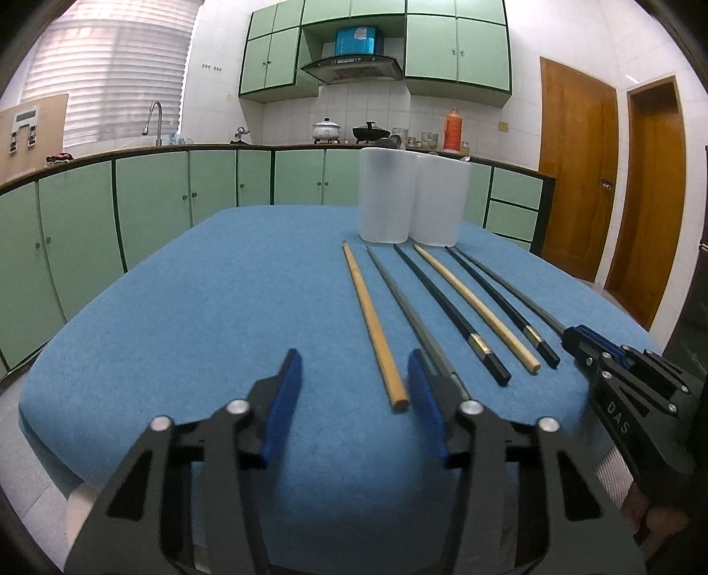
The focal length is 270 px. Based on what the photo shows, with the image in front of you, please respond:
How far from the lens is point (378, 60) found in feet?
4.844

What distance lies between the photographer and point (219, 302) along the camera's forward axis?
18.2 cm

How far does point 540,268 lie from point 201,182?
66.64 inches

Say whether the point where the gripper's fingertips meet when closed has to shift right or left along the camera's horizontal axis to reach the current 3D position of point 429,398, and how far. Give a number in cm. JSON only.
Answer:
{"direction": "right", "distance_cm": 2.5}

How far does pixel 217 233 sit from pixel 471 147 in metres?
2.267

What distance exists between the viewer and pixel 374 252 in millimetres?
311

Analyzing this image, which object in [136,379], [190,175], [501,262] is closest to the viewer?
[136,379]

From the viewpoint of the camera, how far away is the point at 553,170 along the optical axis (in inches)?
68.47

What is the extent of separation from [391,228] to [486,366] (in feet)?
0.802

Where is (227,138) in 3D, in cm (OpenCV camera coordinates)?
(-117.2, -140.1, 200.1)

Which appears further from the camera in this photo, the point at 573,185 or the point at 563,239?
the point at 563,239

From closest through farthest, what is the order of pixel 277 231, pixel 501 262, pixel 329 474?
1. pixel 329 474
2. pixel 501 262
3. pixel 277 231

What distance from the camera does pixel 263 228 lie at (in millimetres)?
386

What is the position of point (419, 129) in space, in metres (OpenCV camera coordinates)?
(0.544, -1.398, 2.007)

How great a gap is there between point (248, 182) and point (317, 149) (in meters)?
0.570

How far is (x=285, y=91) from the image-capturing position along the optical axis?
1.925m

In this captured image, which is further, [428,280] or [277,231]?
[277,231]

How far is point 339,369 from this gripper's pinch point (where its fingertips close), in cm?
0.9

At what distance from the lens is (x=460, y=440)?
63mm

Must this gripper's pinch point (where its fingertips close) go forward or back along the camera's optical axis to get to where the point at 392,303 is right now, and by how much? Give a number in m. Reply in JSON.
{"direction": "forward", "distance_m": 0.068}

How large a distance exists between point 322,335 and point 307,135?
8.872 ft

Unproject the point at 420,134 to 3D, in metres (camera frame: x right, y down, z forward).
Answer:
(0.550, -1.349, 2.022)

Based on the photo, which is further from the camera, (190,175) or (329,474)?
(190,175)

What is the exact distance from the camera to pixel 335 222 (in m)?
0.446

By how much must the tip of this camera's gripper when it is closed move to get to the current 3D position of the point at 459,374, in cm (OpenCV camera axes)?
(5.5, 0.9, 0.2)

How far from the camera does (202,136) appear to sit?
1727 mm

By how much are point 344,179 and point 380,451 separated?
6.530 feet
